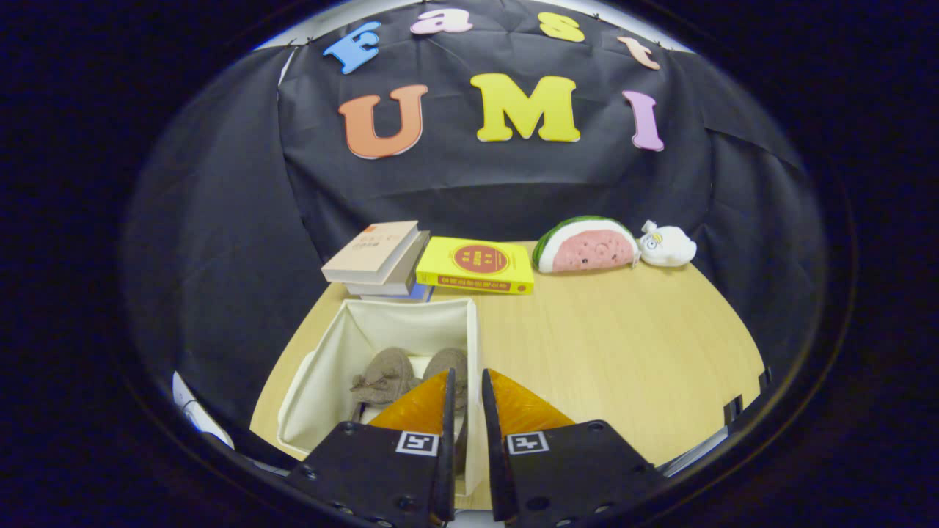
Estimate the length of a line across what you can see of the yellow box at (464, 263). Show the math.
Physical size ≈ 25.8 cm
Edge pixels: (420, 259), (531, 270)
Apparent size = sqrt((531 - 420)^2 + (270 - 259)^2) = 112 px
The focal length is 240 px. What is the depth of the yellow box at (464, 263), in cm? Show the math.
Depth = focal length * physical size / apparent size = 240 * 25.8 / 112 = 55.3 cm
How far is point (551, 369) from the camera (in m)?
0.34
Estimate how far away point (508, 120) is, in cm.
61.5
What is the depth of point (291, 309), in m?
0.70
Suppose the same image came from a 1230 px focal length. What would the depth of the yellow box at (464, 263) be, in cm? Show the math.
Depth = focal length * physical size / apparent size = 1230 * 25.8 / 112 = 283.3 cm
